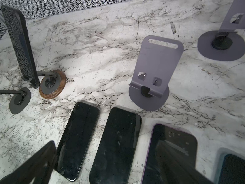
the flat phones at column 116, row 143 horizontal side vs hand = Right
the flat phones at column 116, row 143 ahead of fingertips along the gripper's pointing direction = 3.2 inches
